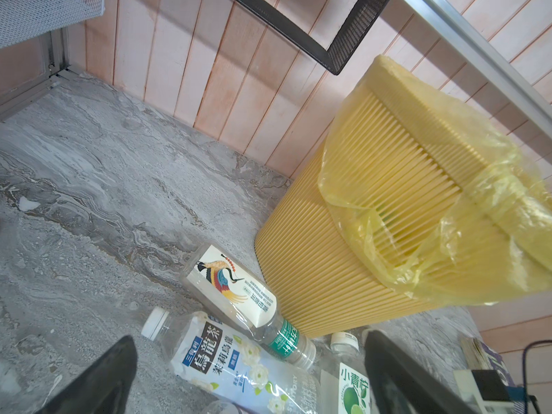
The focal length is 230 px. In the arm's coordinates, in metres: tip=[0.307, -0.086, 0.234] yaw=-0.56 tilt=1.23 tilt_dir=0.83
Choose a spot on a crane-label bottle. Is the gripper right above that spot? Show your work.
Crane-label bottle: pixel (230, 283)
Spot straight below the gripper: (153, 401)
Gap right in the image: about 0.056 m
Gap up in the image: about 0.107 m
Image right, in the arm's axes = (cos(yaw), sin(yaw)) = (cos(-0.56), sin(-0.56)) = (0.847, -0.531)
Image up, in the arm's axes = (-sin(yaw), cos(yaw)) = (0.531, 0.847)
Move = gap right * image right + gap up * image up = 0.056 * (0.847, -0.531) + 0.107 * (0.531, 0.847) = (0.104, 0.061) m
Target = tip + move = (0.307, -0.086) + (0.104, 0.061) = (0.411, -0.025) m
Distance to move = sqrt(0.104^2 + 0.061^2) = 0.121 m
Lined up (within 0.02 m)? 0.121 >= 0.02, so no
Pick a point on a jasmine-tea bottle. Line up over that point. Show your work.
Jasmine-tea bottle: pixel (234, 361)
Spot straight below the gripper: (153, 401)
Gap right in the image: about 0.064 m
Gap up in the image: about 0.028 m
Image right, in the arm's axes = (cos(yaw), sin(yaw)) = (cos(-0.56), sin(-0.56)) = (0.847, -0.531)
Image up, in the arm's axes = (-sin(yaw), cos(yaw)) = (0.531, 0.847)
Move = gap right * image right + gap up * image up = 0.064 * (0.847, -0.531) + 0.028 * (0.531, 0.847) = (0.069, -0.010) m
Target = tip + move = (0.307, -0.086) + (0.069, -0.010) = (0.376, -0.096) m
Distance to move = sqrt(0.069^2 + (-0.010)^2) = 0.070 m
Already lined up (within 0.02 m)? 0.070 >= 0.02, so no
